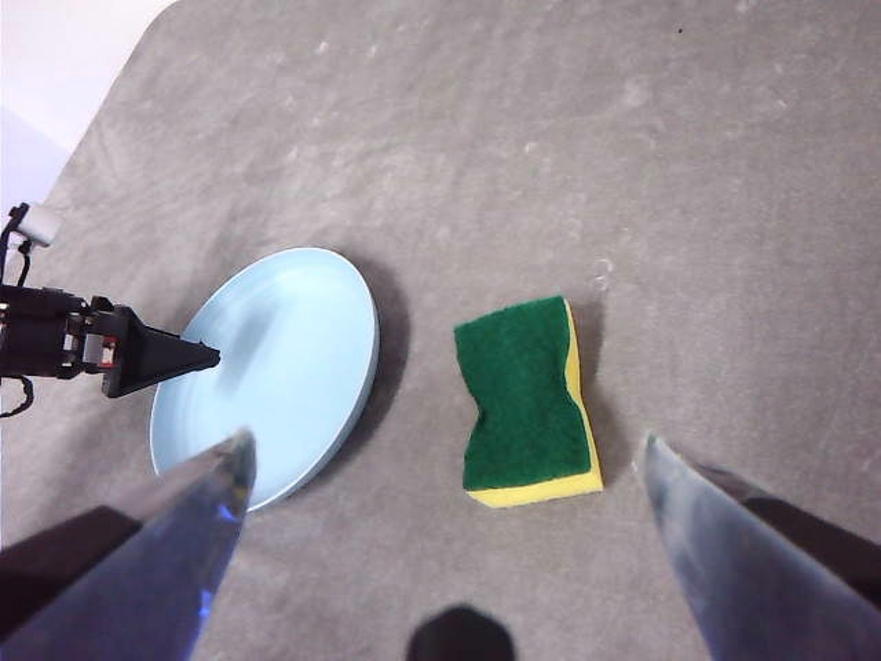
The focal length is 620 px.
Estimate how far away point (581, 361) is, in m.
0.350
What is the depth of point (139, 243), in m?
0.659
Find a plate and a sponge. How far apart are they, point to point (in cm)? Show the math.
Plate: at (292, 324), depth: about 47.7 cm
Sponge: at (530, 453), depth: about 30.3 cm
Difference in the image plane: about 17.3 cm
Depth difference = 47.7 - 30.3 = 17.4 cm
Straight-line distance = sqrt(difference in the image plane^2 + depth difference^2) = sqrt(17.3^2 + 17.4^2) = 24.5 cm
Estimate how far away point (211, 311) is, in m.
0.514
